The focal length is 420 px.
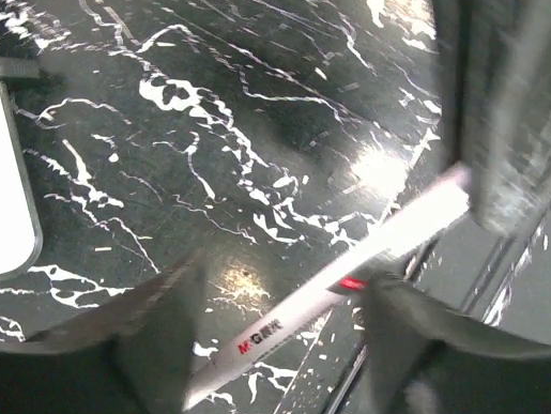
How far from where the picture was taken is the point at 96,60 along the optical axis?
0.999 feet

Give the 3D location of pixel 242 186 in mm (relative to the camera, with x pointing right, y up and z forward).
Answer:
(-24, 15, 308)

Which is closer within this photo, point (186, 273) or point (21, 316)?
point (186, 273)

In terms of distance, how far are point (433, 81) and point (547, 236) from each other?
142 mm

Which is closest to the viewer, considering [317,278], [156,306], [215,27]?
[156,306]

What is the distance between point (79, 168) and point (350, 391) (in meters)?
0.264

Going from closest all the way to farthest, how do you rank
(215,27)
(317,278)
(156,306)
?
(156,306), (317,278), (215,27)

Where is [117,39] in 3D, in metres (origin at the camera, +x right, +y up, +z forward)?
(-0.115, 0.122, 0.303)

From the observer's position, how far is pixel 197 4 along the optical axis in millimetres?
300

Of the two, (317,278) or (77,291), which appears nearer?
(317,278)

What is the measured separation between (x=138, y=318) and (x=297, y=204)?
22.7 cm

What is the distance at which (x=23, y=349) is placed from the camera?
0.066m

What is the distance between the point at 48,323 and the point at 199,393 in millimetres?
246

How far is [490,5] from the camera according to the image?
0.071 m

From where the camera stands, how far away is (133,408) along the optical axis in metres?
0.081

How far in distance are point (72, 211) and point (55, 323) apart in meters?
0.087

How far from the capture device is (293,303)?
11.6 centimetres

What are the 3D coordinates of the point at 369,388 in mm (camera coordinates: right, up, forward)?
(71, -138, 314)

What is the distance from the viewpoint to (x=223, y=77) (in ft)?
0.994

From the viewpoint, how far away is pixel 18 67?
0.280 metres

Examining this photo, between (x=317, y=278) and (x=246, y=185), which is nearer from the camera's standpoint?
(x=317, y=278)

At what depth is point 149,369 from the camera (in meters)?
0.089

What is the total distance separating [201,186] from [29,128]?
13.4cm
